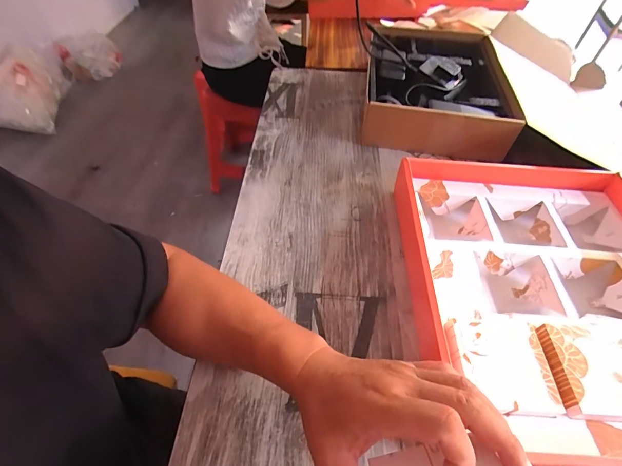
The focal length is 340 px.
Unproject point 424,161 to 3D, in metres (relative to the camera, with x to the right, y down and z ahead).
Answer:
(0.169, -0.105, 0.497)

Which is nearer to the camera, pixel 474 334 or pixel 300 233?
pixel 474 334

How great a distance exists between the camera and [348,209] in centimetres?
52.0

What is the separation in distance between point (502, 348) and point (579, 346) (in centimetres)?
7.9

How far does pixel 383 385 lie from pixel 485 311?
19.7 cm

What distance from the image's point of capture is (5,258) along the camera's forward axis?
8.10 inches

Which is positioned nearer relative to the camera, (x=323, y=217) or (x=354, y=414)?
(x=354, y=414)

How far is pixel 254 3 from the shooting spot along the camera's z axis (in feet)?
3.841

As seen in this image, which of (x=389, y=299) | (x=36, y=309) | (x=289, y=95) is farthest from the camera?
(x=289, y=95)

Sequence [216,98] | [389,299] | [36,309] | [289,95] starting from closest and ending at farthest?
[36,309] → [389,299] → [289,95] → [216,98]

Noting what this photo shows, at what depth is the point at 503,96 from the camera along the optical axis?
0.614 m

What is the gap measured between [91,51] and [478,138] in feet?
7.810

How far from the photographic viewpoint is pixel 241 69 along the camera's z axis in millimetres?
1170

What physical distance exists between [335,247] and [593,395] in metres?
0.307

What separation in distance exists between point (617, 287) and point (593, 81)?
26.35 inches

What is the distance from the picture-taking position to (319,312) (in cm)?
41.1

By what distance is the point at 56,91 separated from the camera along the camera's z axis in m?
1.785

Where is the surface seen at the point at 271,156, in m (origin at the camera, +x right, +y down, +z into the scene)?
(-0.070, -0.136, 0.596)

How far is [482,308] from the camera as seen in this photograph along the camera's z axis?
374 millimetres

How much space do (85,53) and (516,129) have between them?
2411 mm

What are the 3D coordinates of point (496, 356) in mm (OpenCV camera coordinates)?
(180, 120, 326)

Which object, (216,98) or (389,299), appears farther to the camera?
(216,98)

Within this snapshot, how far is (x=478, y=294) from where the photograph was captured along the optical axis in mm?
387
